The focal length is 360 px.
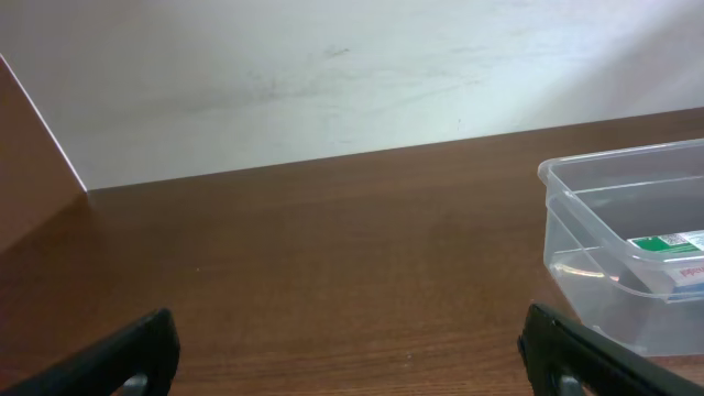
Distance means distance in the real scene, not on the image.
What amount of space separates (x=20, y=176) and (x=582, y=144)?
87.2 centimetres

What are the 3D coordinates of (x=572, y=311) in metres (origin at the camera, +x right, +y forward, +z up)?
(0.177, 0.285, -0.091)

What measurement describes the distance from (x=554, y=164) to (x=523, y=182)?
184 millimetres

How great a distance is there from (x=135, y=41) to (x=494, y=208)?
22.67 inches

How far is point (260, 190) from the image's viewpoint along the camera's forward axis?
1.836ft

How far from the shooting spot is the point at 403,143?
0.616 m

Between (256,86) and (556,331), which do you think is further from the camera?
(256,86)

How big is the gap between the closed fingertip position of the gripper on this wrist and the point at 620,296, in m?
0.216

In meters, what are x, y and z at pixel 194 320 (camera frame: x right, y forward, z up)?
(-0.152, 0.340, -0.117)

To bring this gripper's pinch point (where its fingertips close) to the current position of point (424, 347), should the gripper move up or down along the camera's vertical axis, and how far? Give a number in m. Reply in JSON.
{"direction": "down", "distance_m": 0.082}

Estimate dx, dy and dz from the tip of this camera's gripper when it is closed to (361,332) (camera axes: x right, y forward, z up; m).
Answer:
(0.008, 0.204, -0.079)

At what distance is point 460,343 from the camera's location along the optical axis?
0.905 feet

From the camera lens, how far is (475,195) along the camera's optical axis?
17.85 inches

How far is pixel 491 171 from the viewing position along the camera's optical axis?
50.0 cm

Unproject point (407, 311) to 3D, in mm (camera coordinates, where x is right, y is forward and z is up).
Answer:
(48, 311, -99)

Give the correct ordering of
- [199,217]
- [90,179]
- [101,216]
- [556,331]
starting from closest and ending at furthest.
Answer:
[556,331], [199,217], [101,216], [90,179]

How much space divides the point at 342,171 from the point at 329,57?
0.577 ft

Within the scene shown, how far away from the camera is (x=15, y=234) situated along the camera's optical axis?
0.544 metres

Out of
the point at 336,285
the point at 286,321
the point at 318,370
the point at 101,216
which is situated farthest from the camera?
the point at 101,216

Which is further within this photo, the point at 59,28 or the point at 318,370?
the point at 59,28

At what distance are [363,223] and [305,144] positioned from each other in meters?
0.240

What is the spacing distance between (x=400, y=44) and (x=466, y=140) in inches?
7.53

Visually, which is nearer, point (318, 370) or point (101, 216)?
point (318, 370)

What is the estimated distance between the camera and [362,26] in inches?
20.78

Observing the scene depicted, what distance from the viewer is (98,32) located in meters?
0.540

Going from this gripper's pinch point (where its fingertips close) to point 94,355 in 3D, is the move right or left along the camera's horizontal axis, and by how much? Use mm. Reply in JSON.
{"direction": "left", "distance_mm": 49}

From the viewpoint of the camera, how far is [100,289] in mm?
403
